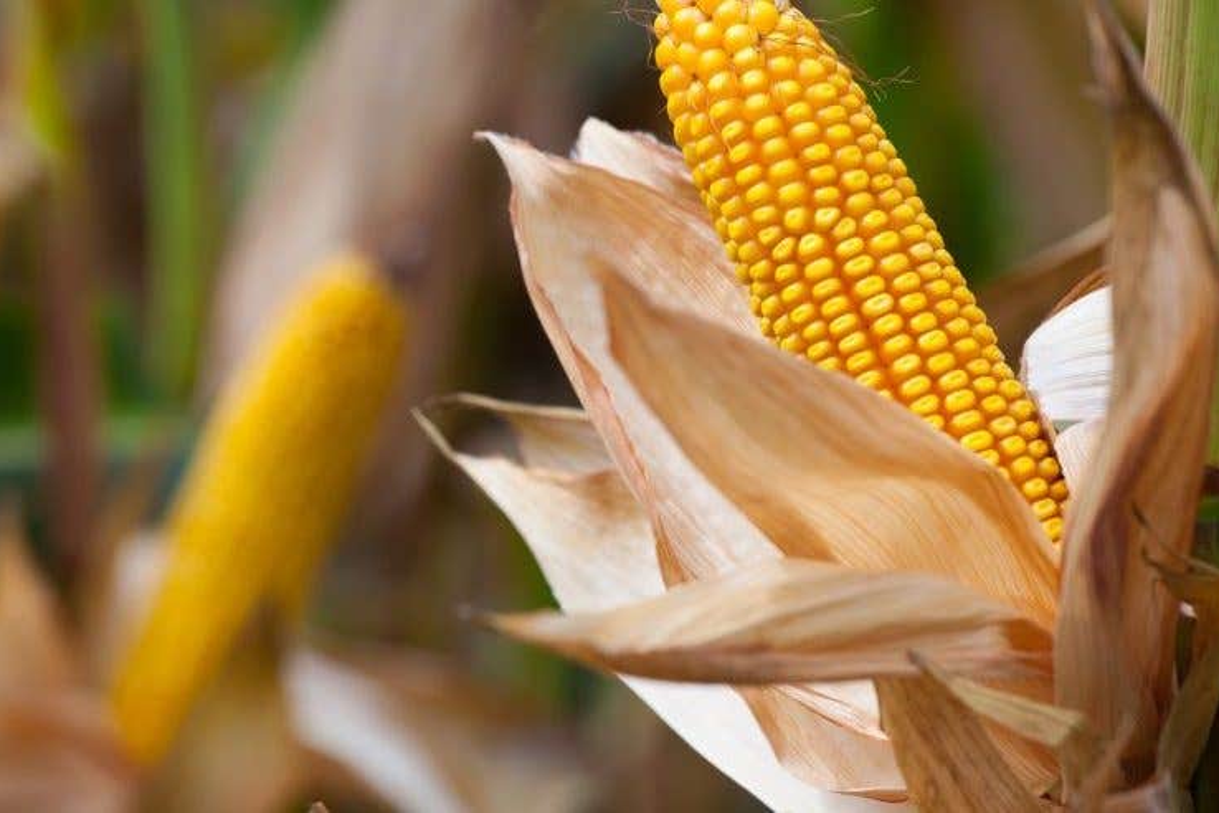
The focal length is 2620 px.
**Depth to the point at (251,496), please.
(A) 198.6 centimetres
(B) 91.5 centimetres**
(B) 91.5 centimetres

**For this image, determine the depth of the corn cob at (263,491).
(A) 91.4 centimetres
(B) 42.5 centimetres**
(A) 91.4 centimetres

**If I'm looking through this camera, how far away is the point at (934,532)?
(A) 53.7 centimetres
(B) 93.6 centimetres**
(A) 53.7 centimetres

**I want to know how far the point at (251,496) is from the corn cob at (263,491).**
0.5 centimetres

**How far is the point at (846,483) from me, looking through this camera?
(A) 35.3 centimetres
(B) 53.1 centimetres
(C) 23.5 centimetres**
(B) 53.1 centimetres

